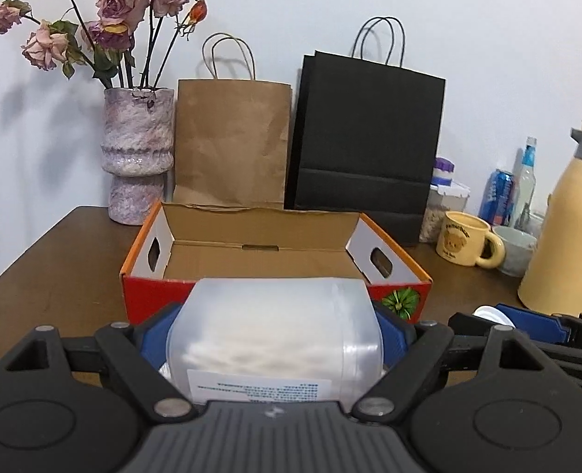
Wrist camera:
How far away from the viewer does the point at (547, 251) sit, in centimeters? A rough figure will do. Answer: 43 cm
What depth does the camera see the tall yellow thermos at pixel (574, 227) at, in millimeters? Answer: 382 mm
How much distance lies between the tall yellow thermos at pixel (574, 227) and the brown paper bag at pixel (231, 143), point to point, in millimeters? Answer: 582 mm
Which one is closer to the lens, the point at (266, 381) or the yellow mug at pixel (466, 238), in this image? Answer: the point at (266, 381)
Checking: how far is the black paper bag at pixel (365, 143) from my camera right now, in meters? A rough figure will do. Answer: 0.57 m
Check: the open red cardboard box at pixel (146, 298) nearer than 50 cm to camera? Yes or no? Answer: yes
